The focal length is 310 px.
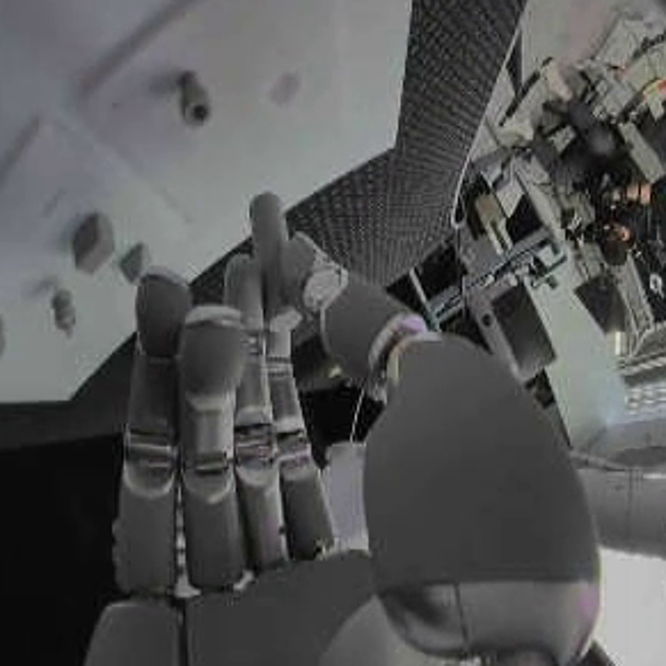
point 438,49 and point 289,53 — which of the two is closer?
point 289,53

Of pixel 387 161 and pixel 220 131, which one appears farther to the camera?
pixel 387 161

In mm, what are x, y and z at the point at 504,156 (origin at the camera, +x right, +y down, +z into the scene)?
(720, -620, 1120)

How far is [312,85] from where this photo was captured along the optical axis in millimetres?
154

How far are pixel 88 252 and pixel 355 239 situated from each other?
11.51 inches

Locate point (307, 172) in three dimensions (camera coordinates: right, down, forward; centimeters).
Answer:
(-1.9, -9.6, 22.0)

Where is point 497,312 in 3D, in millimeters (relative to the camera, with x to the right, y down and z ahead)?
(683, -79, 1166)

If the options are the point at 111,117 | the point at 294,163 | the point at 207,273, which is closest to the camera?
the point at 111,117

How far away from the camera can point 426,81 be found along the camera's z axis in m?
0.196

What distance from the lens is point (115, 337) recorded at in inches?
9.34

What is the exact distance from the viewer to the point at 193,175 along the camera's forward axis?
0.160 meters

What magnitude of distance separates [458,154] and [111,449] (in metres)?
0.602

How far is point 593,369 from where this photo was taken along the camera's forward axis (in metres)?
2.489

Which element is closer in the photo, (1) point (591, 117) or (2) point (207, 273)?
(2) point (207, 273)

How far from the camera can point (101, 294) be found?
7.29 inches

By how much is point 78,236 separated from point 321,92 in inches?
5.87

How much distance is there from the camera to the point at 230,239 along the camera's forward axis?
235mm

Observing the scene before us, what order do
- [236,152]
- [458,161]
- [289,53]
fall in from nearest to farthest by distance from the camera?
[289,53] < [236,152] < [458,161]

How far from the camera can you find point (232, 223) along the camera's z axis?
0.219 metres

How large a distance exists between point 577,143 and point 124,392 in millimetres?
2711

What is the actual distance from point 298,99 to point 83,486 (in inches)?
18.85

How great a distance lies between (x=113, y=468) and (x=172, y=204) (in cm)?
41.7

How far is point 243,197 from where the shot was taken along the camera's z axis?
0.668 feet
